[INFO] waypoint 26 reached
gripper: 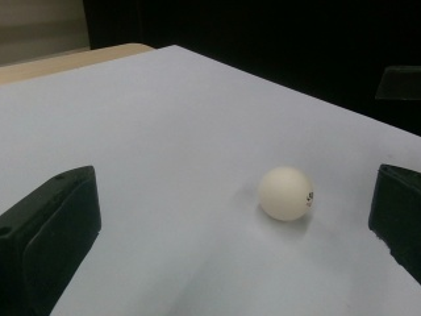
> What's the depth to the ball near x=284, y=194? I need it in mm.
~199 mm
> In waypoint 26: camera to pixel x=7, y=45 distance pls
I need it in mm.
~1277 mm
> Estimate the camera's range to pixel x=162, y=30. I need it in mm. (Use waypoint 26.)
~1169 mm
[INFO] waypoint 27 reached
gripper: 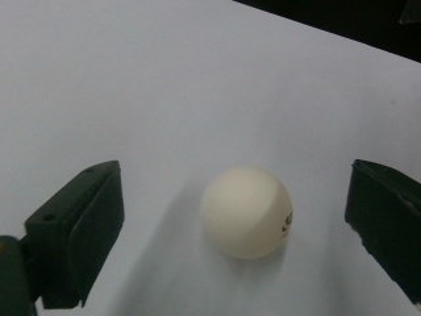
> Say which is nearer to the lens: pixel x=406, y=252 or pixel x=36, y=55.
pixel x=406, y=252
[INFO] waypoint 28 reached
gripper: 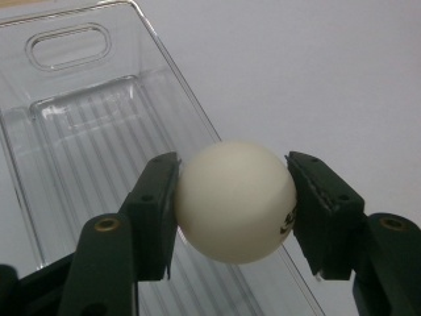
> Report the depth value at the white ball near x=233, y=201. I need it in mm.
~71 mm
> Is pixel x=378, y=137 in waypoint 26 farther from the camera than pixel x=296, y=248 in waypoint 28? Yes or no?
yes
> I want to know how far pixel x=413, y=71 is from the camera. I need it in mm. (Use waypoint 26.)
~215 mm
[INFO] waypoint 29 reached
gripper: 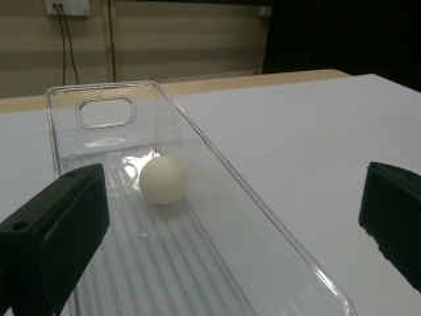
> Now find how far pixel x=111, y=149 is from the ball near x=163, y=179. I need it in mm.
~99 mm
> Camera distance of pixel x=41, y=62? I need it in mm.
~1297 mm
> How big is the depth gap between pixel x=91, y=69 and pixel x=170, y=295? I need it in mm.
~1233 mm
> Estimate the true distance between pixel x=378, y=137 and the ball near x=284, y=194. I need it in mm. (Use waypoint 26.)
~226 mm
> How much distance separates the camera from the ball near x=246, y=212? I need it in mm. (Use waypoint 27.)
~110 mm
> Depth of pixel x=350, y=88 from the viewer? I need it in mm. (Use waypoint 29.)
~553 mm
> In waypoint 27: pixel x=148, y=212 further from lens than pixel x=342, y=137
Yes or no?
no
